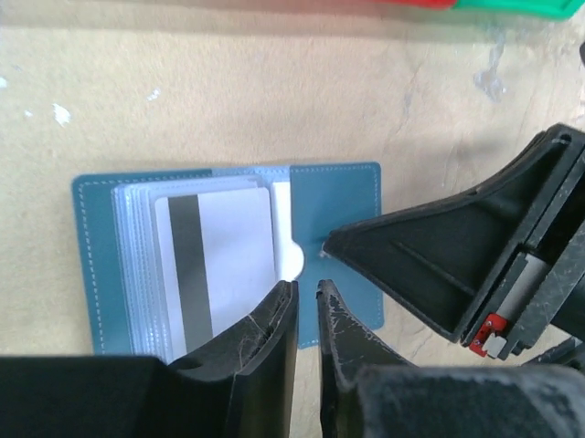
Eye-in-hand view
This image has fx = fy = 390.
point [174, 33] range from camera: 18.3 cm
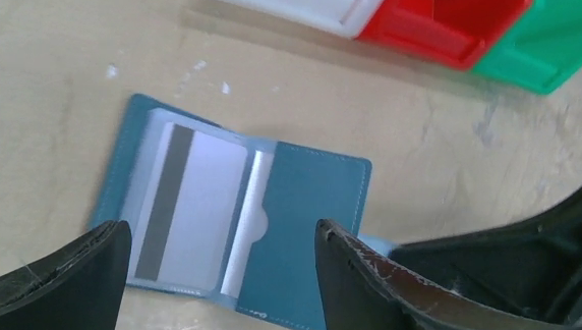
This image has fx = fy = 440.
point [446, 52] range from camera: 34.4 cm
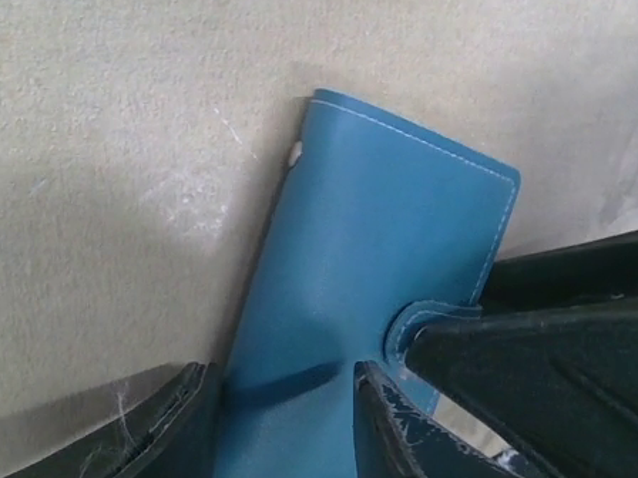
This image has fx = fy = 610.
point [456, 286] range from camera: 17.2 cm
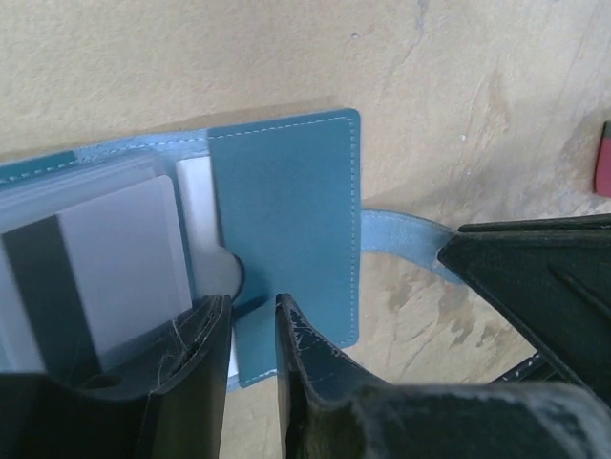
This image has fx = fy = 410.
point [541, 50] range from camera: 21.6 cm
